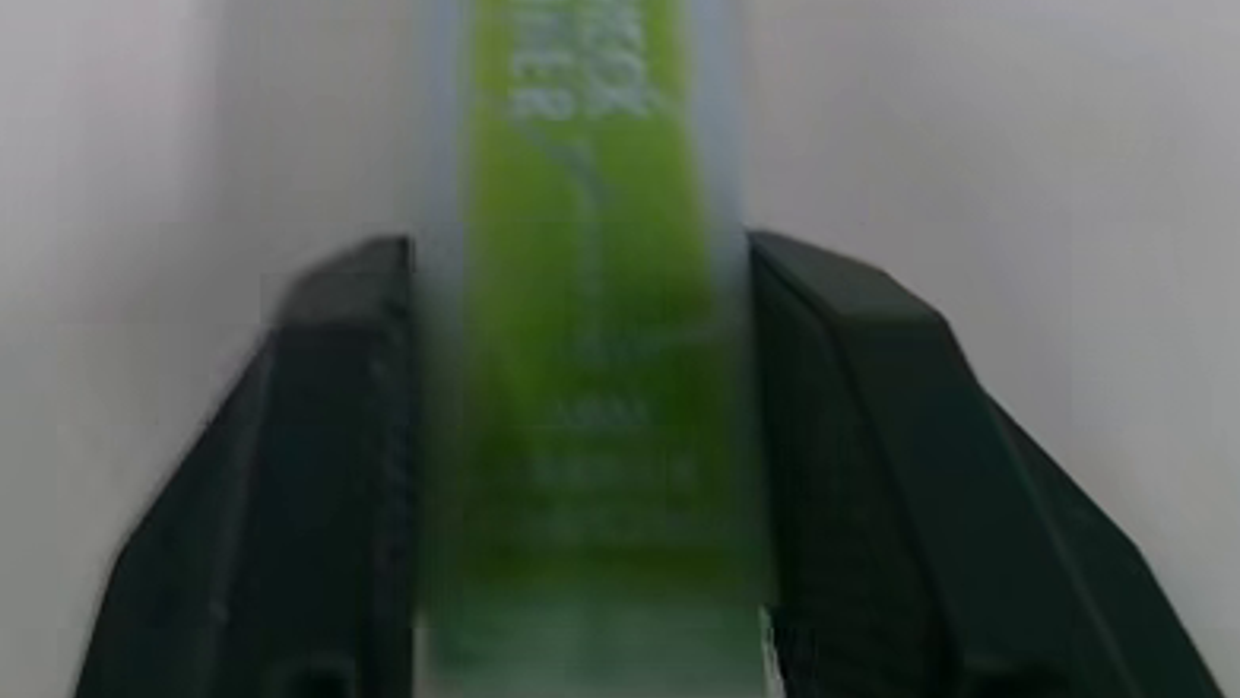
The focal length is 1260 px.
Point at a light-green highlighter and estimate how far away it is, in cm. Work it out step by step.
Location: (588, 46)
Opposite edges: (428, 85), (733, 78)
Size in pixels = √((733 - 428)² + (85 - 78)²) = 305 px
Physical size ≈ 2.1 cm
Depth = focal length × physical size / size in pixels = 1260 × 2.1 / 305 = 8.7 cm
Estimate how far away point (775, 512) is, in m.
0.08
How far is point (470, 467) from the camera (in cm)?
8.1
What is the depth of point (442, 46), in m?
0.09
